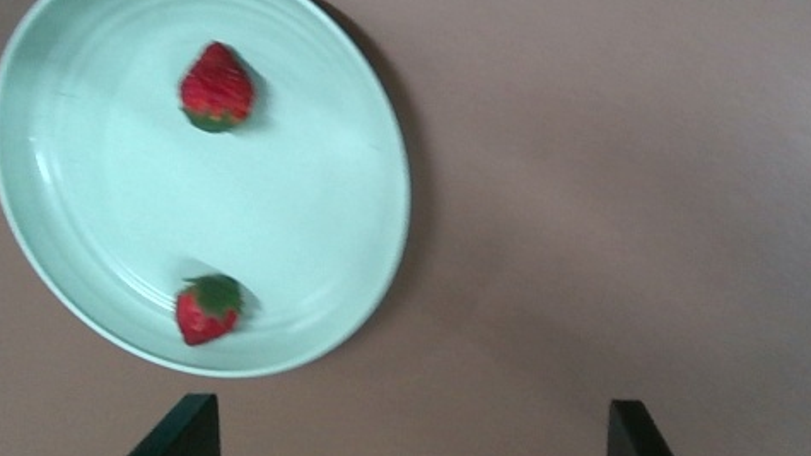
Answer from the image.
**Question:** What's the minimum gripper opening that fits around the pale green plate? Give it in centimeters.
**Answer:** Around 19.9 cm.

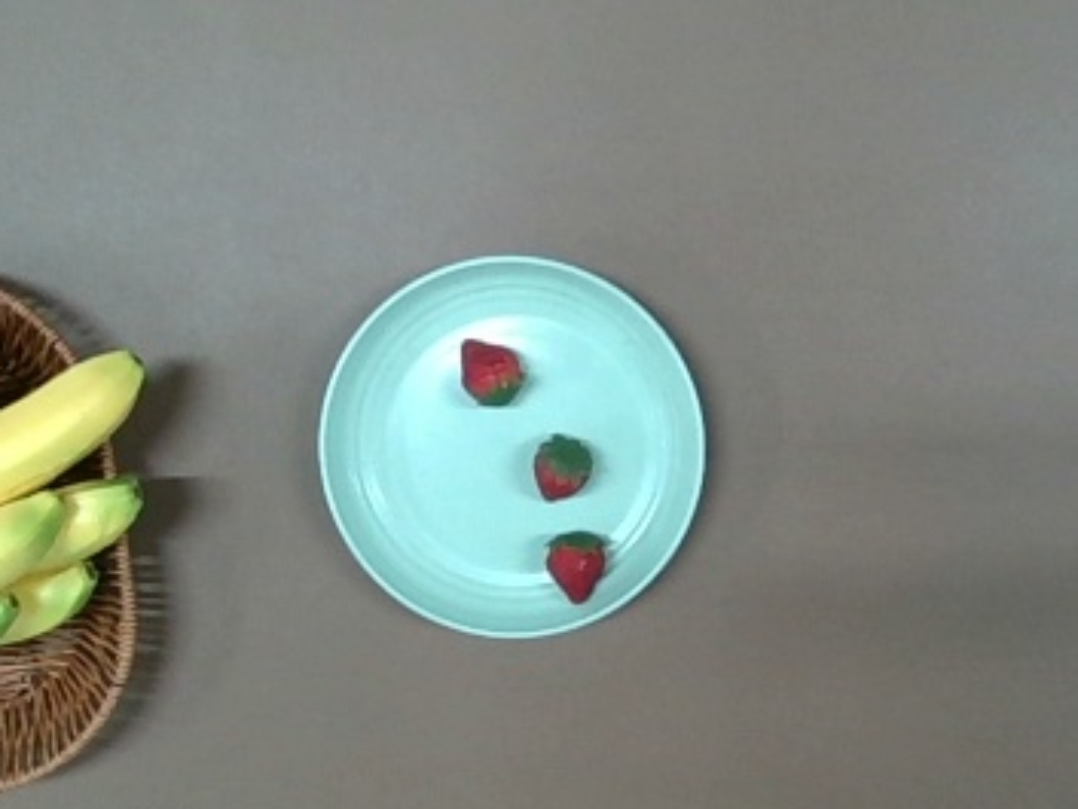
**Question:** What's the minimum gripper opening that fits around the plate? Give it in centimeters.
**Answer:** Around 20.0 cm.

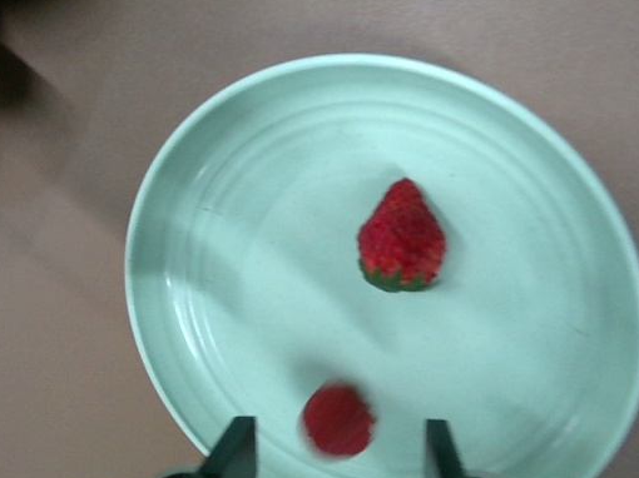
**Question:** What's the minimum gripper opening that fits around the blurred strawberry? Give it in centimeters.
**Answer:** Around 2.9 cm.

